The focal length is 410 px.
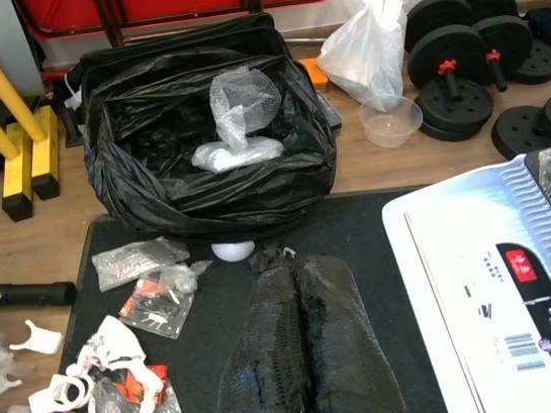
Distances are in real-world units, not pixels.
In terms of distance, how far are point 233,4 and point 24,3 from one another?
1.825 ft

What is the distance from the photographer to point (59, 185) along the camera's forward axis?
3.657 ft

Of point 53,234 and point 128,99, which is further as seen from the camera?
point 53,234

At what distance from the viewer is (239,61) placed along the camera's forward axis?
918mm

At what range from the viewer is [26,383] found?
83.3 centimetres

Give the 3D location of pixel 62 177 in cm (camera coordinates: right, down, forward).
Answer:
(-59.8, -8.2, 114.8)

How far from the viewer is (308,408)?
6.1 cm

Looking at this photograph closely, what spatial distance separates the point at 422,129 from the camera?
3.845ft

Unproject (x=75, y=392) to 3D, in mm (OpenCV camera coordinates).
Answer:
(-393, 365, 797)

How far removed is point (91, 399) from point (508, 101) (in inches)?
52.55

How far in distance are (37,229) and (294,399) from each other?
3.823ft

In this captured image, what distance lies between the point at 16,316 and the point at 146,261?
12.30 inches

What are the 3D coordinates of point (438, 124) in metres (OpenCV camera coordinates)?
(0.446, -0.224, 1.130)

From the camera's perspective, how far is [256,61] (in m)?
0.910

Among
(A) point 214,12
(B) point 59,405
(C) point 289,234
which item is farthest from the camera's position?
(A) point 214,12

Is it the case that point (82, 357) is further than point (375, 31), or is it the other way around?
point (375, 31)

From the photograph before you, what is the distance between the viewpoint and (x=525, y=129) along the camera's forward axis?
1.117 metres

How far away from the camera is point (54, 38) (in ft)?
3.843

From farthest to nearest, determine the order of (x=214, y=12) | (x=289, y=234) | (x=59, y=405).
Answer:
(x=214, y=12), (x=289, y=234), (x=59, y=405)

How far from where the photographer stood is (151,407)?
75.5 cm

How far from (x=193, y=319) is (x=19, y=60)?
773 millimetres

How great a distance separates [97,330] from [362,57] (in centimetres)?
99.3
